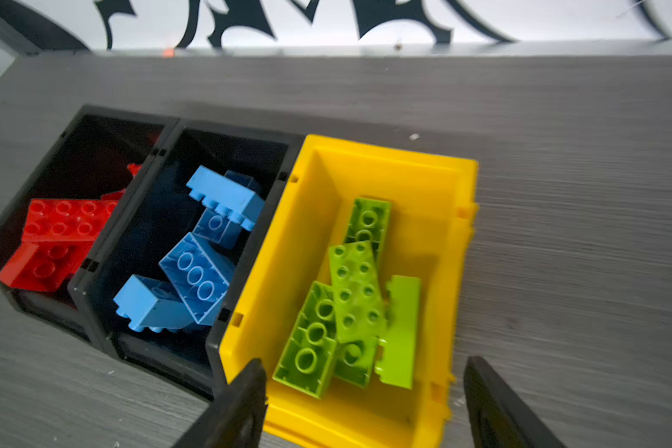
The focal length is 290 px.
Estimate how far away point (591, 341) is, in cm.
19.9
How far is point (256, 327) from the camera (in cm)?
17.2
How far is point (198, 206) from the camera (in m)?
0.260
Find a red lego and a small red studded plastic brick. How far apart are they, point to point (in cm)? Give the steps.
Red lego: pixel (38, 267), depth ≈ 23.9 cm
Small red studded plastic brick: pixel (58, 219), depth ≈ 22.5 cm
Difference across the image ≈ 4.9 cm
Depth difference = 23.9 - 22.5 = 1.4 cm
Distance = √(difference across the image² + depth difference²) = √(4.9² + 1.4²) = 5.1 cm
